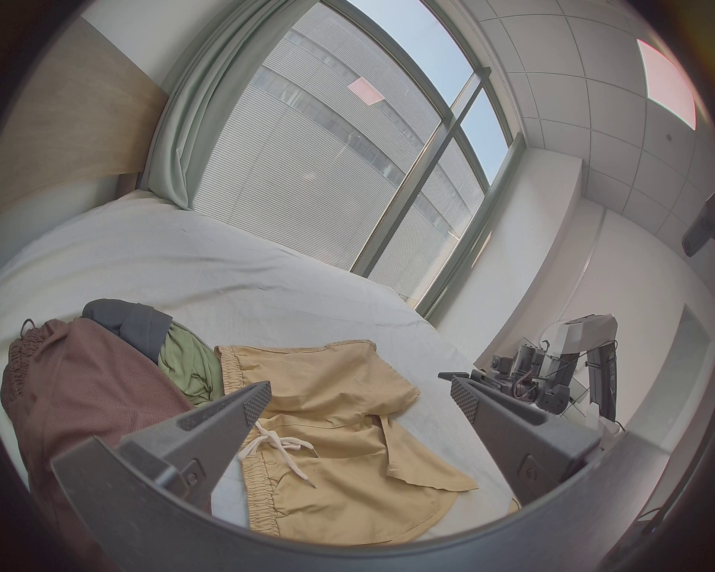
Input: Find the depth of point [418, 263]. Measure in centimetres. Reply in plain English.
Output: Its depth is about 193.5 cm.
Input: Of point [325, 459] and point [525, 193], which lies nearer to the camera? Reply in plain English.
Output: Point [325, 459] is the nearer one.
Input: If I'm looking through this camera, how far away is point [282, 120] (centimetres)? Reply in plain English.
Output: About 85.1 cm from the camera.
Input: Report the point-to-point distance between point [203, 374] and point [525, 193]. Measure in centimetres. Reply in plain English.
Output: About 282.8 cm.
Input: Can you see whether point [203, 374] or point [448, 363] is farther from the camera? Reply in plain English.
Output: Point [448, 363] is the farther one.
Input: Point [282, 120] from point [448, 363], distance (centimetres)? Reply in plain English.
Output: Roughly 160.3 cm.
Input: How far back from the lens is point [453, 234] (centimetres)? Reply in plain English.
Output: Maybe 202.2 cm.
